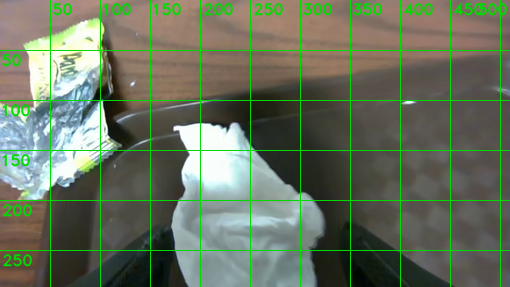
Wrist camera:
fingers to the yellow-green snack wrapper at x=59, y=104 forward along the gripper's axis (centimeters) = 7.0
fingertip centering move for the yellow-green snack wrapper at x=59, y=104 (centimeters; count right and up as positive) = (-11.2, +2.8)
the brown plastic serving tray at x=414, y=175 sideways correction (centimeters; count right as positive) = +9.2
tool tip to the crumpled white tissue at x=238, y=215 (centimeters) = 2.2
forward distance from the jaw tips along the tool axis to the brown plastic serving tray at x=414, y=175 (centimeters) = 5.4
